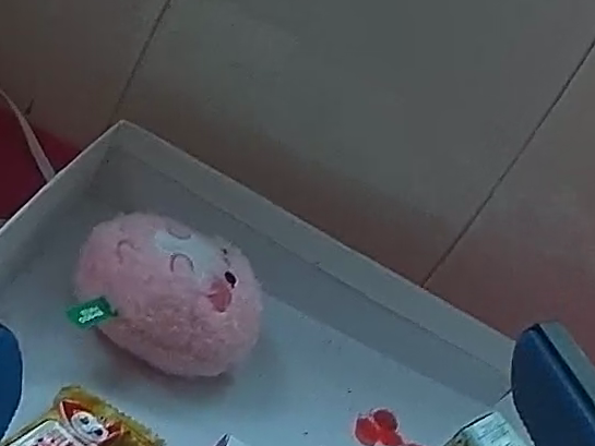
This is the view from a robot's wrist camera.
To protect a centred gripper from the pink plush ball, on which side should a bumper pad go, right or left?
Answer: Left
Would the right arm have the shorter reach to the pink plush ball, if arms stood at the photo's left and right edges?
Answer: No
